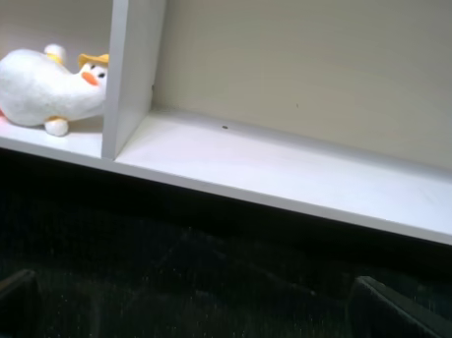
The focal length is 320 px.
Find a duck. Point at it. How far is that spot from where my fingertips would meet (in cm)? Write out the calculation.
Where the fingertips would meet: at (196, 278), depth: about 9.9 cm
Duck: at (44, 96), depth: about 30.6 cm
Forward = object depth - fingertip depth = 30.6 - 9.9 = 20.7 cm
Right of the fingertips: about -14.4 cm
Down from the fingertips: about -11.0 cm
Straight-line distance = sqrt(forward^2 + right^2 + down^2) = sqrt(20.7^2 + (-14.4)^2 + (-11.0)^2) = 27.5 cm
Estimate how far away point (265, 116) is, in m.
0.480
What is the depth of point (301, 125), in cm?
48.3
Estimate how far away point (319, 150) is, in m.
0.451
